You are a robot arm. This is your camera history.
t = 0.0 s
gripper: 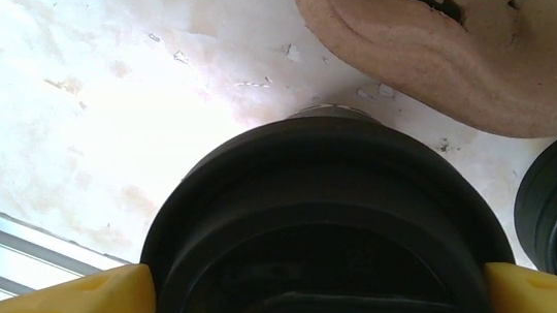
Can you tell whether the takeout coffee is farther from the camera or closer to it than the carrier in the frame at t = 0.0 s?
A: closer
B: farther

A

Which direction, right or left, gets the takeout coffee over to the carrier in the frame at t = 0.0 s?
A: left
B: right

B

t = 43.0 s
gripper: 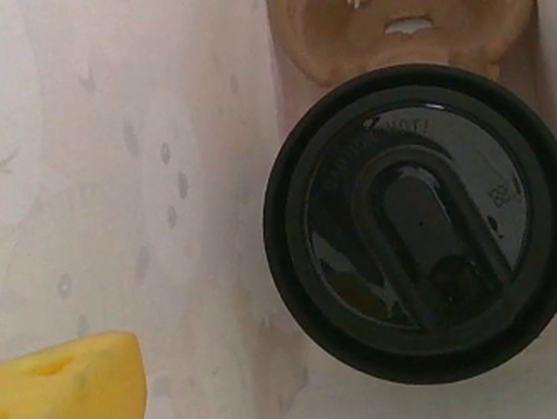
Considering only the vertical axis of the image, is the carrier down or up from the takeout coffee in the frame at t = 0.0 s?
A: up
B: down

A

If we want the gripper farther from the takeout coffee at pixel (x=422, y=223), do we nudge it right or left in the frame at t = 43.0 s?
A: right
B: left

B

